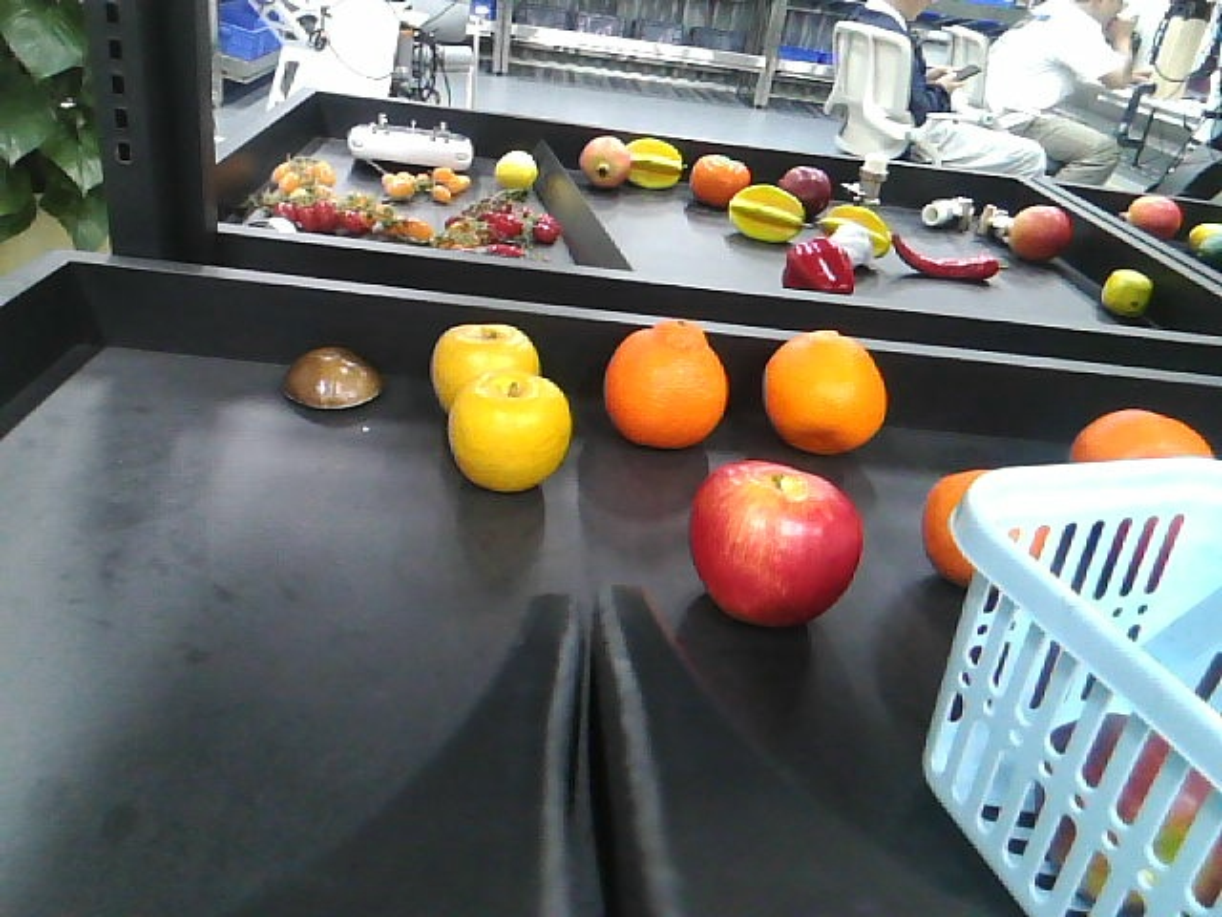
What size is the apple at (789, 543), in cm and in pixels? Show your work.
Actual span ~ 9.4 cm
Edge pixels: (690, 543), (862, 543)
Apparent span = 862 - 690 = 172 px
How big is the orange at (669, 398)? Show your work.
Actual span ~ 9.5 cm
Edge pixels: (636, 331), (692, 444)
Apparent span = sqrt((692 - 636)**2 + (444 - 331)**2) = 126 px
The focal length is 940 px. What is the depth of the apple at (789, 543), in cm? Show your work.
Distance from the camera = focal length * actual span / apparent span = 940 * 9.4 / 172 = 51.4 cm
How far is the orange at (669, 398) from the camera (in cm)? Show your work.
Distance from the camera = focal length * actual span / apparent span = 940 * 9.5 / 126 = 70.9 cm
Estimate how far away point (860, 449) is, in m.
0.78
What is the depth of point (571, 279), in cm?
86.2
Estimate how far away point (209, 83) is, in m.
0.76
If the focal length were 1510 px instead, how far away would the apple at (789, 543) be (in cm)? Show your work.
Distance from the camera = focal length * actual span / apparent span = 1510 * 9.4 / 172 = 82.5 cm
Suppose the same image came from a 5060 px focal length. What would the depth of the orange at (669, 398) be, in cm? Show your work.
Distance from the camera = focal length * actual span / apparent span = 5060 * 9.5 / 126 = 381.5 cm
